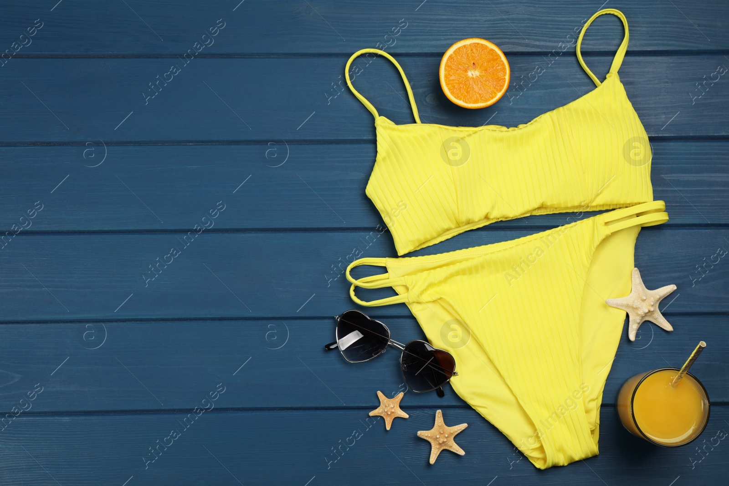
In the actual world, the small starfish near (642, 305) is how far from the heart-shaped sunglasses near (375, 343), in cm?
29.1cm.
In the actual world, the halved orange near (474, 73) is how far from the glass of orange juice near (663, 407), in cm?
40.3cm.
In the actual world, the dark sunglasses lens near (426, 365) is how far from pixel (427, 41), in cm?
36.2cm.
